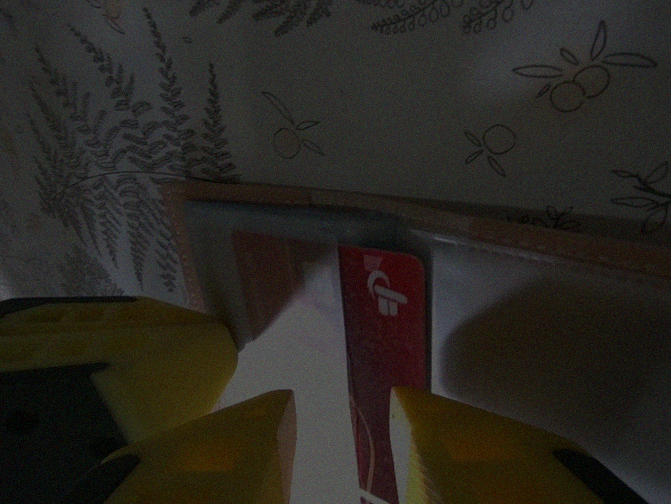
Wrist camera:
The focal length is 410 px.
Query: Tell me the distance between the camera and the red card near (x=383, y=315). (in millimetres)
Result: 91 mm
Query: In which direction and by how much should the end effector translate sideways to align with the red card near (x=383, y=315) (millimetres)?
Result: 9 mm to the right
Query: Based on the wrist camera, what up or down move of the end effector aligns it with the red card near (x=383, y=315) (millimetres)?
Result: 21 mm up
